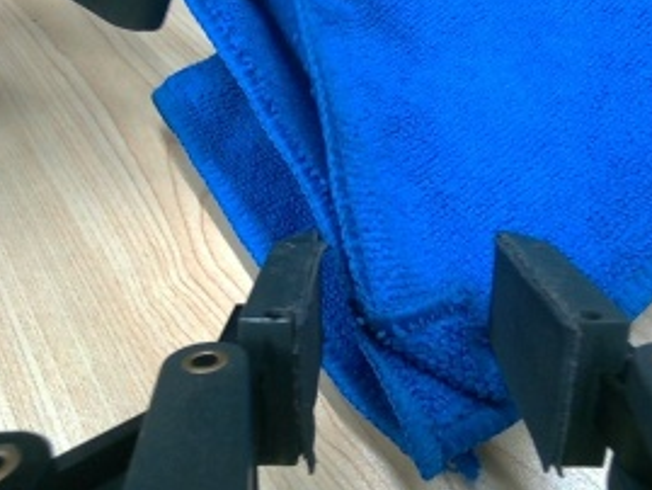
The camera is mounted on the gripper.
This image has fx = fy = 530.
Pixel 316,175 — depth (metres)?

0.116 metres

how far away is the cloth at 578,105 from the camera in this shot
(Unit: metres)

0.137 metres

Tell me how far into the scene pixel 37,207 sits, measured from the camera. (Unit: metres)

0.180 metres

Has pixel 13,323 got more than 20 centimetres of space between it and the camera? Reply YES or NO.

NO

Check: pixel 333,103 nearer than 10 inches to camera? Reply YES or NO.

YES

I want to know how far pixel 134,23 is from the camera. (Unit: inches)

5.5 inches

